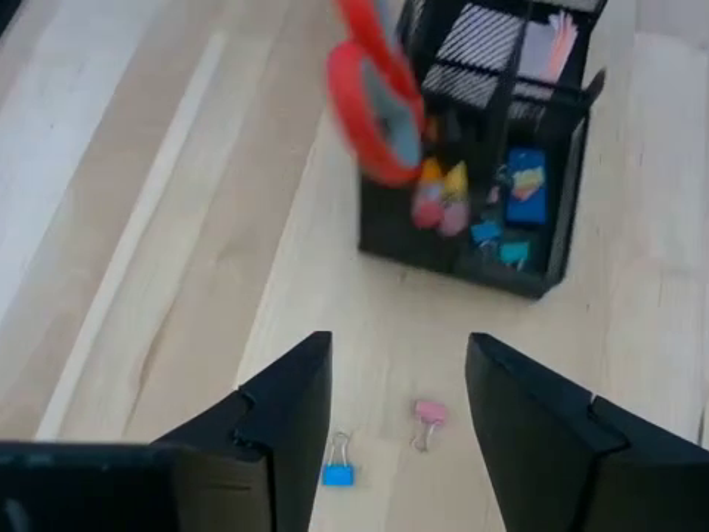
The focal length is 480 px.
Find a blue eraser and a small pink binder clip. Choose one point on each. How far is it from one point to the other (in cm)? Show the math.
Blue eraser: at (486, 231), depth ≈ 27.3 cm
Small pink binder clip: at (430, 411), depth ≈ 24.9 cm
Difference across the image ≈ 10.2 cm
Depth difference = 27.3 - 24.9 = 2.4 cm
Total distance = √(difference across the image² + depth difference²) = √(10.2² + 2.4²) = 10.5 cm
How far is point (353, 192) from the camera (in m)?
0.292
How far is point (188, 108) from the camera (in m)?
0.313
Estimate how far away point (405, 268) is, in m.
0.276
